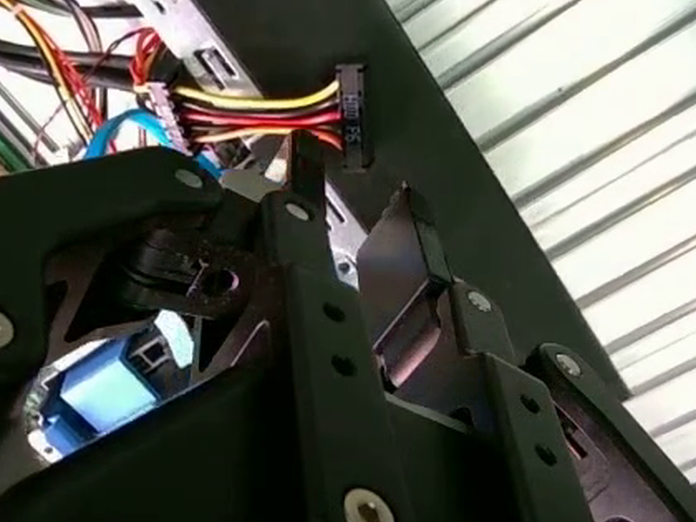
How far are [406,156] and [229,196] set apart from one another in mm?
63

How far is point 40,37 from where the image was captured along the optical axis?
24.7 centimetres

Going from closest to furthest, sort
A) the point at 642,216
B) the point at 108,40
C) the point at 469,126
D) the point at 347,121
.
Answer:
the point at 347,121 → the point at 108,40 → the point at 469,126 → the point at 642,216

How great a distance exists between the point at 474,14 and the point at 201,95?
0.206m

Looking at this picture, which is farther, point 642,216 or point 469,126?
point 642,216

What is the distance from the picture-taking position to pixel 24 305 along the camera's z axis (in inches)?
2.78

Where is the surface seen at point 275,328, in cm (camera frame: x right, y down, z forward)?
(-1.0, 0.9, 8.9)

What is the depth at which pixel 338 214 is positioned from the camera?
0.177m

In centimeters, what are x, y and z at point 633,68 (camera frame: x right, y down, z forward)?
(14.4, -9.7, 33.4)

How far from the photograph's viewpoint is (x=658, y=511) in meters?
0.098

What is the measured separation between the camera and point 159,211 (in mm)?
99

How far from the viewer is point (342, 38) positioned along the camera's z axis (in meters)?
0.152

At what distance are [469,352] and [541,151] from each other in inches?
10.56

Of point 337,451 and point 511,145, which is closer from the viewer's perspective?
point 337,451

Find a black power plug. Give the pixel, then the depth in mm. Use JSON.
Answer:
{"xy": [352, 116], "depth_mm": 146}

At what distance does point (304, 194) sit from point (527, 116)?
9.82 inches

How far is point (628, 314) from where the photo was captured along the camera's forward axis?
400 millimetres

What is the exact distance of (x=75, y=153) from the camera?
31.7cm
